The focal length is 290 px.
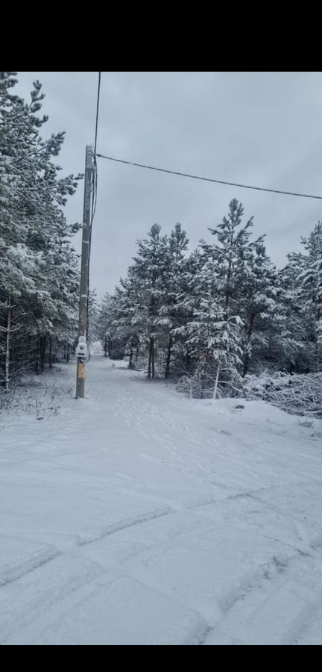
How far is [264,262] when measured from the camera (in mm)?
16938

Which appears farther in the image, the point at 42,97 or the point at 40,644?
the point at 42,97

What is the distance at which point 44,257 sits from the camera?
1043 cm

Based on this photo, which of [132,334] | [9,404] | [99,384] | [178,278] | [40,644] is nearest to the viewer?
[40,644]

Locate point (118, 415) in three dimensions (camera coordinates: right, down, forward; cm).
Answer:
(-122, 226, 823)

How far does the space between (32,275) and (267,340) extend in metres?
14.2

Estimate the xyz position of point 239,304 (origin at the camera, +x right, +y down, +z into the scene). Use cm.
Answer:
(447, -180, 1641)

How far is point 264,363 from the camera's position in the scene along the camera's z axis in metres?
19.4

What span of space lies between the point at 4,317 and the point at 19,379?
2.74 metres

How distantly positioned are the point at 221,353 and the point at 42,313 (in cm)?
785

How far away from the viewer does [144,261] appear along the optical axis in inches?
888

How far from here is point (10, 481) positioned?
356 centimetres

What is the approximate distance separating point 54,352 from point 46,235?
72.1 feet

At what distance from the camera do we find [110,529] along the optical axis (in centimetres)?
273

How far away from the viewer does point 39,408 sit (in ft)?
27.0

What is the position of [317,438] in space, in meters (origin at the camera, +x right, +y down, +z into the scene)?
(3.78, 2.47, 6.96)

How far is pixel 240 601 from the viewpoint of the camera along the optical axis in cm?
198

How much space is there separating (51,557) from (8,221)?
8.27m

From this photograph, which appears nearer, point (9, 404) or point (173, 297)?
point (9, 404)

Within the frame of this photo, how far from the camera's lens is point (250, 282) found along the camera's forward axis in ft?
52.2

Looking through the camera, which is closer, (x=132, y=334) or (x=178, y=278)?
(x=178, y=278)

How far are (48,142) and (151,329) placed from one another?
1364 cm

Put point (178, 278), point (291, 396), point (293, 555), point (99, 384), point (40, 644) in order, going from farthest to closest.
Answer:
1. point (178, 278)
2. point (99, 384)
3. point (291, 396)
4. point (293, 555)
5. point (40, 644)
